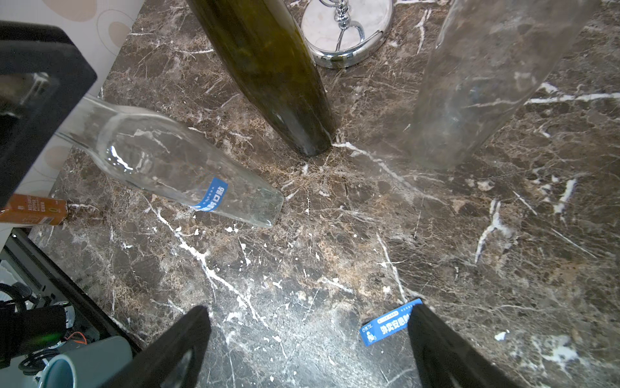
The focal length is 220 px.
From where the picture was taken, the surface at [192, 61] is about 446 millimetres away.
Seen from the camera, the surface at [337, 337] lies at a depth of 264 millimetres.
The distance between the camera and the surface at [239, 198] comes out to 231 millimetres.
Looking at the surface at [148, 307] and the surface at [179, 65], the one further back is the surface at [179, 65].
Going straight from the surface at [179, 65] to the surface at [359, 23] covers 374 millimetres.
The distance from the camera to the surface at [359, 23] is 322 millimetres.
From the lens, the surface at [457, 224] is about 251 millimetres away.
